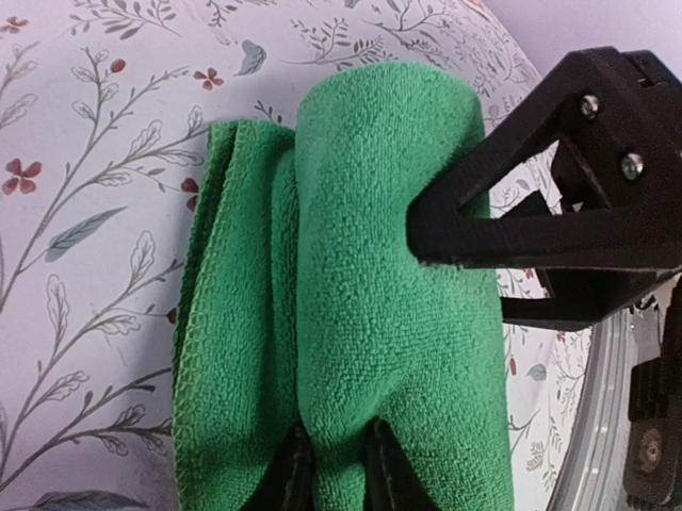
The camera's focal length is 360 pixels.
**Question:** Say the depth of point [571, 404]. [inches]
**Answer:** 8.7 inches

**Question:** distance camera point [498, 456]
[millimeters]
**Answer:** 84 millimeters

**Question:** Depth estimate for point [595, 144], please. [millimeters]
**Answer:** 81 millimeters

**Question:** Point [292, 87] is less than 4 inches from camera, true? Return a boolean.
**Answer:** False

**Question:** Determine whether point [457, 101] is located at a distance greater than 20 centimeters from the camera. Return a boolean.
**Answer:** False

